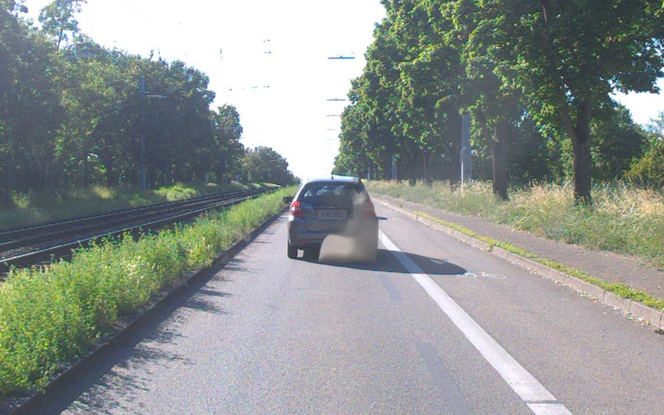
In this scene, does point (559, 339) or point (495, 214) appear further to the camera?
point (495, 214)

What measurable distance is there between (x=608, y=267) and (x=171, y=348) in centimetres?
838

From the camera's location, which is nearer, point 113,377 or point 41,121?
point 113,377

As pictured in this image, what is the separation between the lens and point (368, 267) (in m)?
15.6

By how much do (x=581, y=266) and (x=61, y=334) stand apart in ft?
31.7

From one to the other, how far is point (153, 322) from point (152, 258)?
2.29m

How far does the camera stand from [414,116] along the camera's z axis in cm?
4826

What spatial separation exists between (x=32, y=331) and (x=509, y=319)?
5507mm

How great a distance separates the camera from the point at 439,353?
810 cm

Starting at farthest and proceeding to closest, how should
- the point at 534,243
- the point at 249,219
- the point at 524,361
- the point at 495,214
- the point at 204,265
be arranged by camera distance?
the point at 495,214 > the point at 249,219 > the point at 534,243 > the point at 204,265 > the point at 524,361

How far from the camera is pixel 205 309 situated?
1049 cm

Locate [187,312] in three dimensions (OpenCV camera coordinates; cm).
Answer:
(-163, 113, 1027)

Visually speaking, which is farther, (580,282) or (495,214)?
(495,214)

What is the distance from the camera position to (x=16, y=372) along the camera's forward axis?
19.3 feet

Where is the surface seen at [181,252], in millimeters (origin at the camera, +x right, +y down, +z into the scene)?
(-2066, 587, 12523)

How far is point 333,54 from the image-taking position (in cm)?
5221

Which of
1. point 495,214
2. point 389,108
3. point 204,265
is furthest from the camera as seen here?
point 389,108

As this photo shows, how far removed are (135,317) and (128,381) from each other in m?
2.37

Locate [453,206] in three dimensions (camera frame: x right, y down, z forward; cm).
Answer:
(503, -5, 3750)

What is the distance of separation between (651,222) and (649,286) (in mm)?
4647

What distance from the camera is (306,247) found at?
1621 cm

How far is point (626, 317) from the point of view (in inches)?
406

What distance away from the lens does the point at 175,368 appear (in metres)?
7.34
